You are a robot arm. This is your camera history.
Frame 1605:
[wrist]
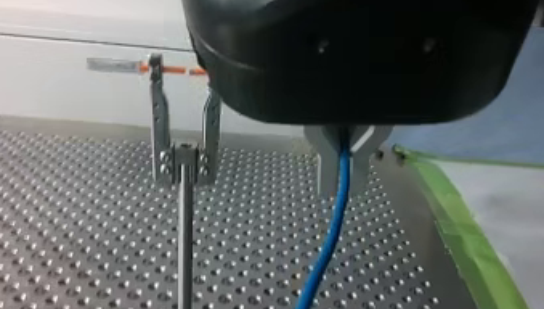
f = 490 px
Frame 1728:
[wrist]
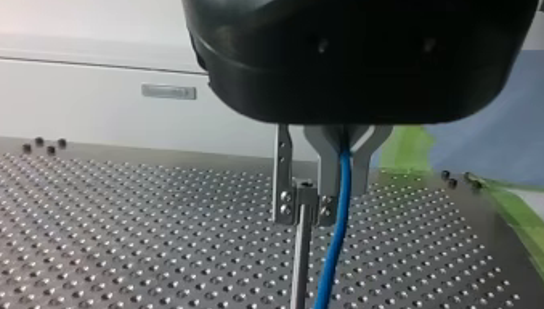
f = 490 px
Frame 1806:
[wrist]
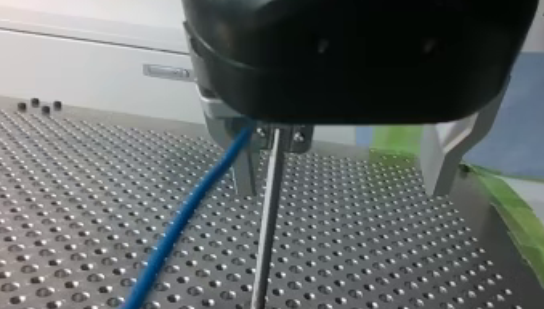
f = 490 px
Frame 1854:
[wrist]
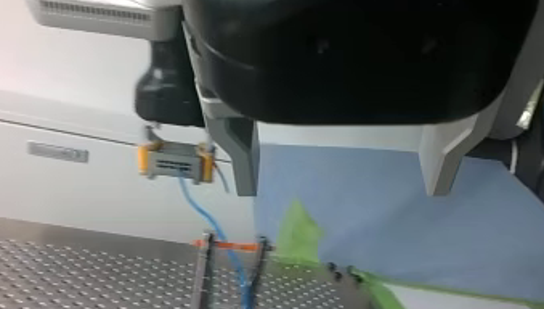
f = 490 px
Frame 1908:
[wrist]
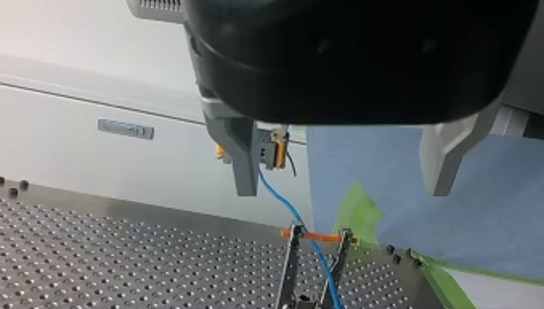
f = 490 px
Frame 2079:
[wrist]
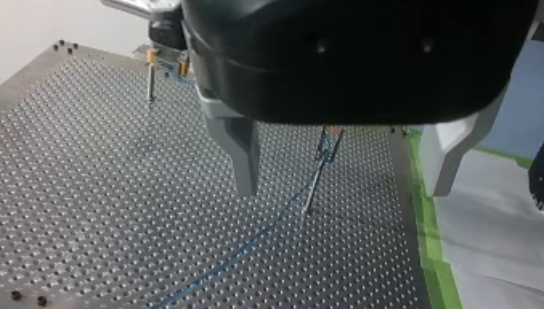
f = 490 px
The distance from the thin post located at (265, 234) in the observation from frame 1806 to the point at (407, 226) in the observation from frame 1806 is 20.8 cm.
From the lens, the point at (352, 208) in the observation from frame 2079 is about 85.1 cm away.
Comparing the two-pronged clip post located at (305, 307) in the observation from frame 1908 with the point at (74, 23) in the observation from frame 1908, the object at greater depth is the point at (74, 23) in the observation from frame 1908.
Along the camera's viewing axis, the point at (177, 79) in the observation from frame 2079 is 110.4 cm out.
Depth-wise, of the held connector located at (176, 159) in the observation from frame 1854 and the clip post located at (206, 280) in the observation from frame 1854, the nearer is the clip post.
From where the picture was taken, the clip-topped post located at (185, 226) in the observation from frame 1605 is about 26.6 cm away.
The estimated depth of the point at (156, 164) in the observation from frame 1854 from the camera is 42.3 cm.
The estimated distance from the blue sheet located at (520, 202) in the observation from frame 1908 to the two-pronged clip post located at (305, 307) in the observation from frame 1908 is 81.5 cm.
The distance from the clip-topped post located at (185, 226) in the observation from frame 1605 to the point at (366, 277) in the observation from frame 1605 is 16.7 cm.
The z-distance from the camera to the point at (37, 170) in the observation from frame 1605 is 51.1 cm.
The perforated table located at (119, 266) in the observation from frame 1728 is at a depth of 38.1 cm.
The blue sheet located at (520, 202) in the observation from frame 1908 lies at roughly 93.3 cm from the camera.
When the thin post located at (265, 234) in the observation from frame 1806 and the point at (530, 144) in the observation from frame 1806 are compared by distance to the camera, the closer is the thin post located at (265, 234) in the observation from frame 1806.
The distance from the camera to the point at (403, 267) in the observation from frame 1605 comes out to 38.5 cm.
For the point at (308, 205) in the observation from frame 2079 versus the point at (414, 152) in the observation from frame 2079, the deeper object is the point at (414, 152) in the observation from frame 2079.
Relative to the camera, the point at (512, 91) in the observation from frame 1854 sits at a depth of 114.0 cm.
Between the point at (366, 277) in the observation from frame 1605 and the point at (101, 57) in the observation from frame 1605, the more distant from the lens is the point at (101, 57) in the observation from frame 1605.
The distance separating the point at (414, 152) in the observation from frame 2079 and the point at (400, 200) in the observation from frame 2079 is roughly 20.5 cm.
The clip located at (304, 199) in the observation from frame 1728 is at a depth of 23.0 cm.
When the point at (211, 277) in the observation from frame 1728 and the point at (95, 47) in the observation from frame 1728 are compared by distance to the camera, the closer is the point at (211, 277) in the observation from frame 1728.
